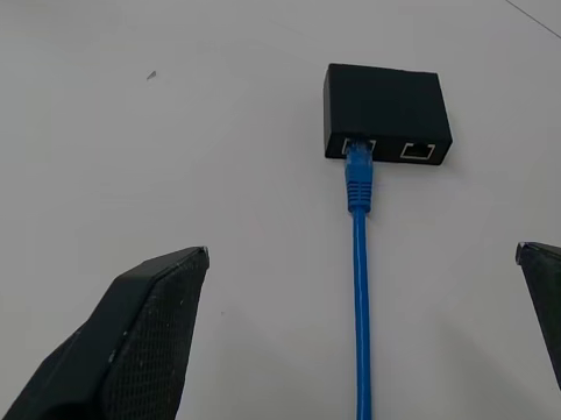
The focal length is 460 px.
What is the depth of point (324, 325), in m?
0.16
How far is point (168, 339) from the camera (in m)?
0.08
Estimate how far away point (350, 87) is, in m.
0.21
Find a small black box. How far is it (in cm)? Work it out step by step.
Position in the image: (391, 108)
Opposite edges: (324, 110), (447, 118)
Apparent size = √((447 - 324)² + (118 - 110)²) = 123 px
Real size ≈ 5.7 cm
Depth = focal length × real size / apparent size = 460 × 5.7 / 123 = 21.3 cm
